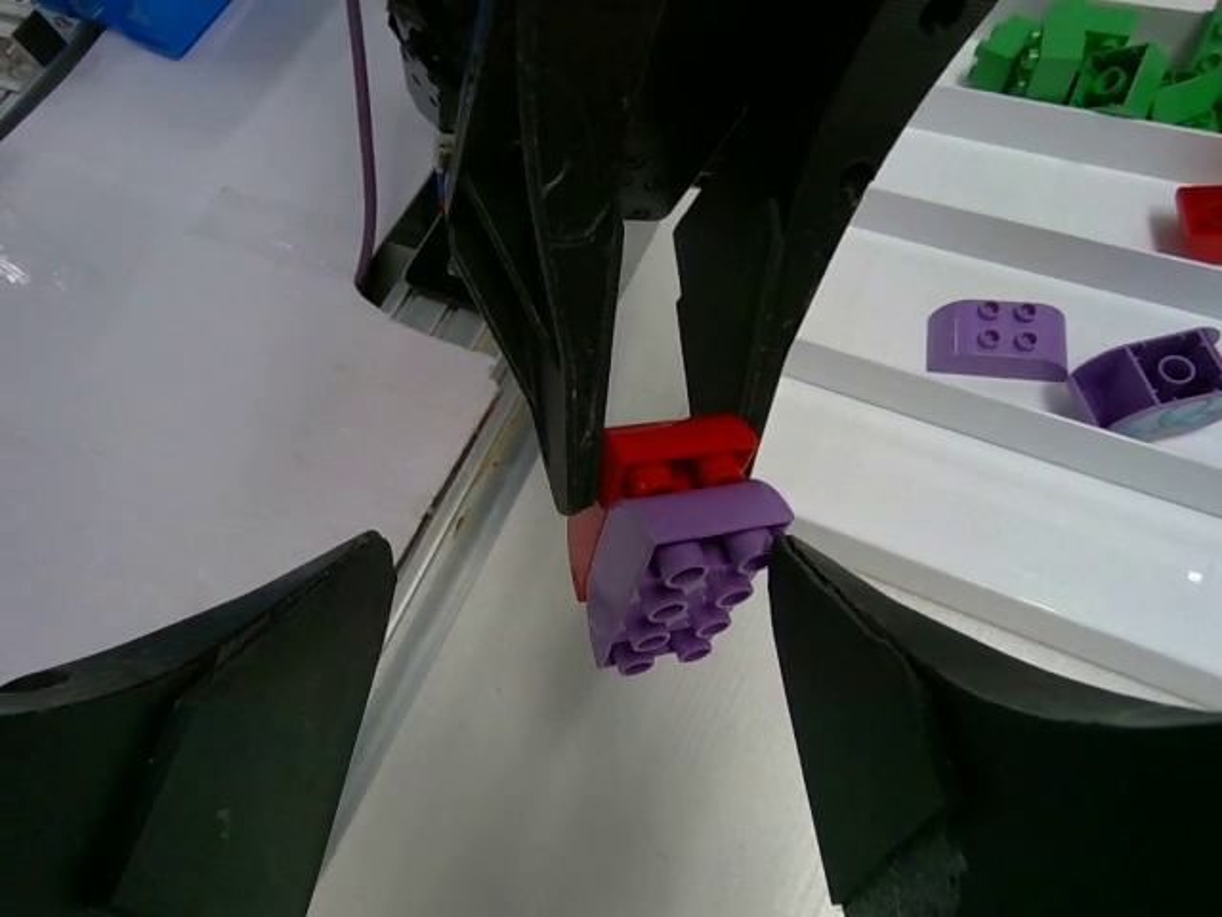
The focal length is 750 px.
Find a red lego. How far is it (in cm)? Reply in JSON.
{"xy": [1194, 224], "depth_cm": 35.6}
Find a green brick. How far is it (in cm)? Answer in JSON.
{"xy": [1117, 85], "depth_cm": 37.6}
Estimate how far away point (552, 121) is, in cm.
12.4
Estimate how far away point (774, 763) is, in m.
0.32
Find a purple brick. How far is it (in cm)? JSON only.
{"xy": [1152, 390], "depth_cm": 30.6}
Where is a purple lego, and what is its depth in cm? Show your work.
Location: (978, 335)
Edge pixels: (995, 375), (1000, 302)
Size in pixels = sqrt((1000 - 995)^2 + (375 - 302)^2) = 73 px
Actual size ≈ 3.4 cm
Depth = focal length * actual size / size in pixels = 750 * 3.4 / 73 = 34.9 cm
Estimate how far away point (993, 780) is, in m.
0.06
